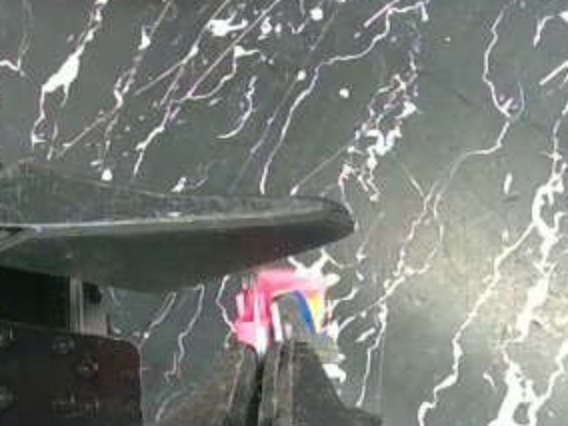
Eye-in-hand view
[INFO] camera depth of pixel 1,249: 18 cm.
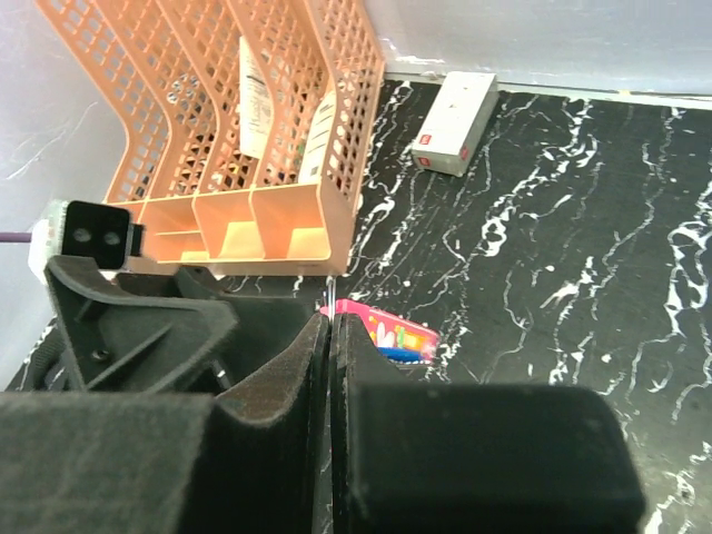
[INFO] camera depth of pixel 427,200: 48 cm.
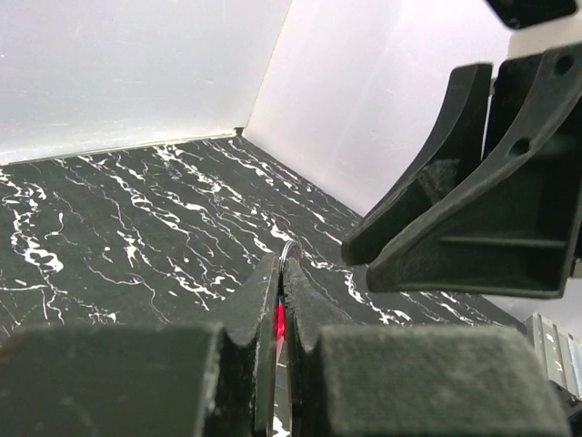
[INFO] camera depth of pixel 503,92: 18 cm.
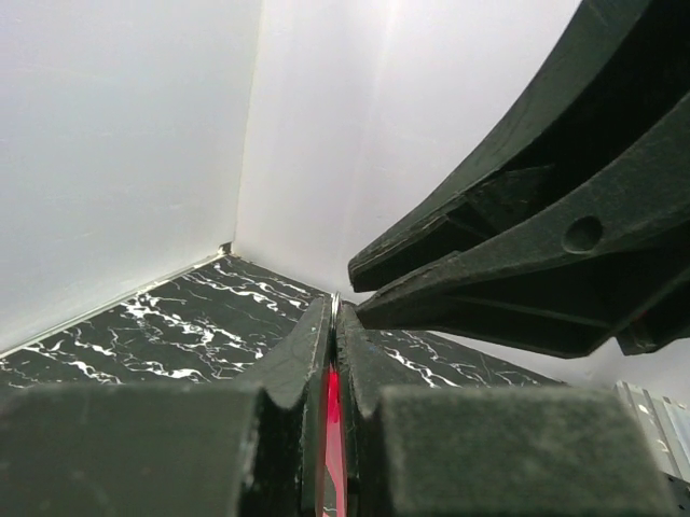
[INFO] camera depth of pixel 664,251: 10 cm.
